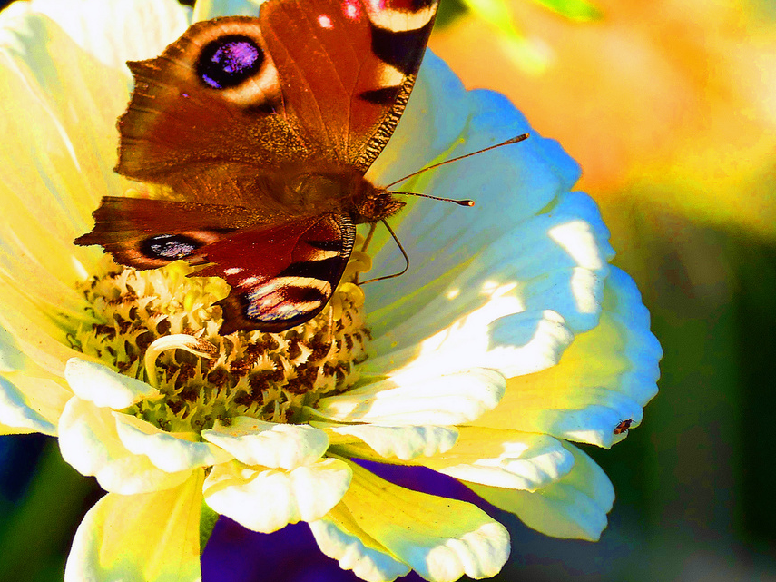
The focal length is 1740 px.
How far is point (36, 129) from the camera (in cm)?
20.0
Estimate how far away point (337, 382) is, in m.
0.196
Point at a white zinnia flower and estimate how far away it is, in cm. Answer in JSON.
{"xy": [155, 343], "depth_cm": 18.4}
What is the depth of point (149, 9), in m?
0.200
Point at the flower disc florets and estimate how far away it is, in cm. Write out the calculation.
Position in the image: (213, 356)
Opposite edges: (78, 330), (358, 374)
Apparent span = √((358 − 78)² + (374 − 330)²) = 283 px
Real span ≈ 3.1 cm
Depth = focal length × real span / apparent span = 1740 × 3.1 / 283 = 19.1 cm
